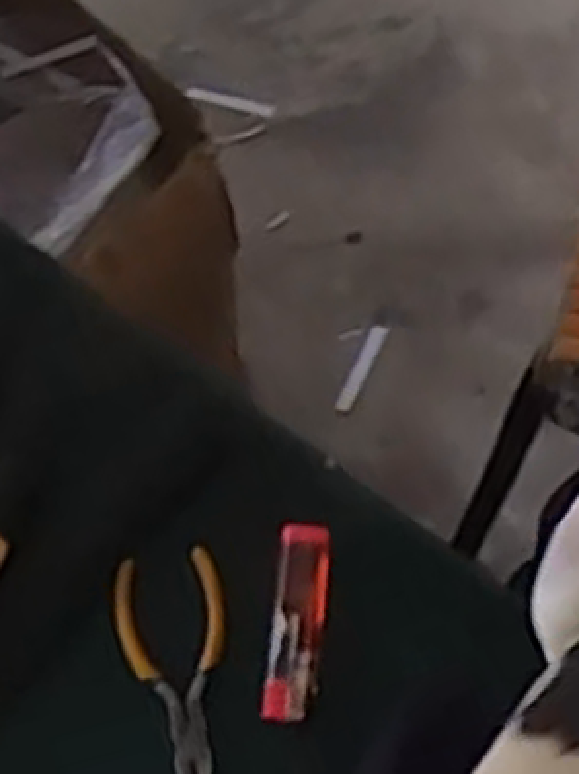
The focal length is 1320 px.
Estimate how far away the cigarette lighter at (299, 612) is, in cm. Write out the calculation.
Edges: (308, 523), (284, 724)
Physical size ≈ 8.8 cm
Size in the image = √((308 - 284)² + (724 - 523)²) = 202 px
Distance = focal length · physical size / size in the image = 1320 · 8.8 / 202 = 57.5 cm
